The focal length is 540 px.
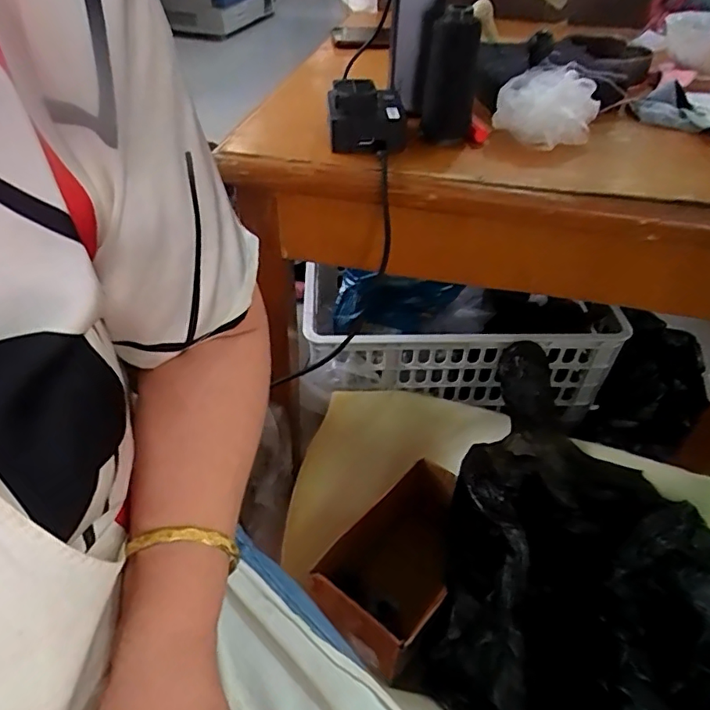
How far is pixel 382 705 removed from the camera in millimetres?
320

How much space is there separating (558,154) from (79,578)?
521 millimetres

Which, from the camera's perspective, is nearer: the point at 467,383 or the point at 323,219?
the point at 323,219

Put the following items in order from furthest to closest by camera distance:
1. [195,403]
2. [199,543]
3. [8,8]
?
[195,403] > [199,543] > [8,8]

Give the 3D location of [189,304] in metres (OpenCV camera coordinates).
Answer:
(-0.088, -0.027, 0.289)

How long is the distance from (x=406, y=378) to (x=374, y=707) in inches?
22.54

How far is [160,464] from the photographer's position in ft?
0.949

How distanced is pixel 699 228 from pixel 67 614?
493mm

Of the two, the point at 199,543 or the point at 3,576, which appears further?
the point at 199,543

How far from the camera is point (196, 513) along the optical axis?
280 millimetres

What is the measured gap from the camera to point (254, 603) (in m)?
0.346

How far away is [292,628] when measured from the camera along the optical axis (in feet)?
1.112

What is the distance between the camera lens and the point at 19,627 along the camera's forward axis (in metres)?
0.192

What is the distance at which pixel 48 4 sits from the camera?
0.166 metres

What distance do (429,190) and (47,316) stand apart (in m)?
0.376

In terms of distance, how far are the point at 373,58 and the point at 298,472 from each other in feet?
2.158

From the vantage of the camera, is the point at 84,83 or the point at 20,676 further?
the point at 20,676

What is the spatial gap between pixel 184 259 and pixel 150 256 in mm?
25

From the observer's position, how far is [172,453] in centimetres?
29.1

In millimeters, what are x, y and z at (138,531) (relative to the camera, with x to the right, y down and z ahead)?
(-111, 90, 277)

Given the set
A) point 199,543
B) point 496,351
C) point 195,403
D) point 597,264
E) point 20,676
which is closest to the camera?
point 20,676

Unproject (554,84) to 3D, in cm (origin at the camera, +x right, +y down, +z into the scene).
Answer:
(19.5, -26.3, 52.8)

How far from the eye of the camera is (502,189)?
47.8 centimetres
